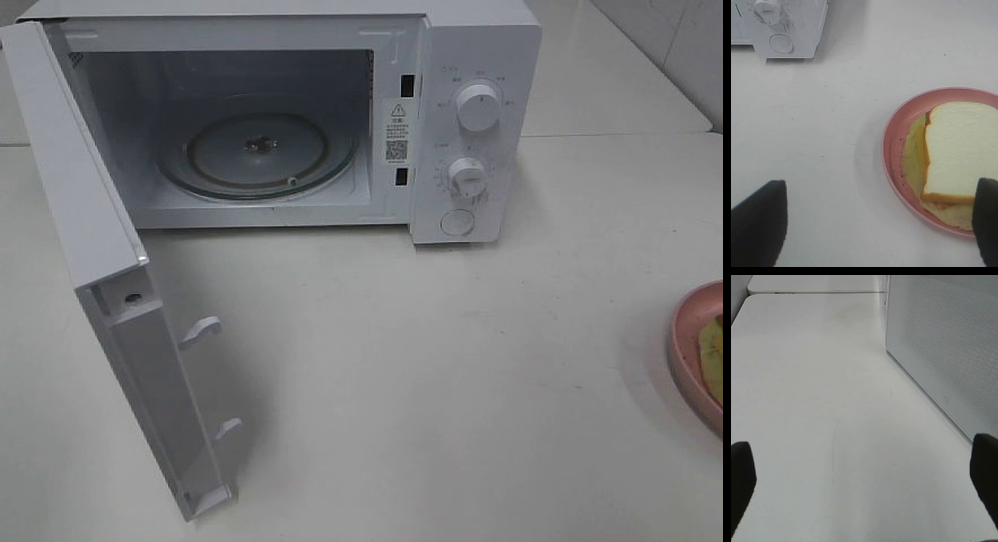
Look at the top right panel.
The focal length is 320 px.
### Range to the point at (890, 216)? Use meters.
It's 0.365 m away.

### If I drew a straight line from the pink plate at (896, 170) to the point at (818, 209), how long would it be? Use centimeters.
Approximately 10.4 cm.

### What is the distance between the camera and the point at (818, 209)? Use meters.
Maybe 0.376 m.

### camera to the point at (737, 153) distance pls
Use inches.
Maybe 17.1 in.

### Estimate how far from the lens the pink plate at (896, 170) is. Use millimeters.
396 mm, roughly.

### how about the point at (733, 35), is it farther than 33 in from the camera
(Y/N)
N

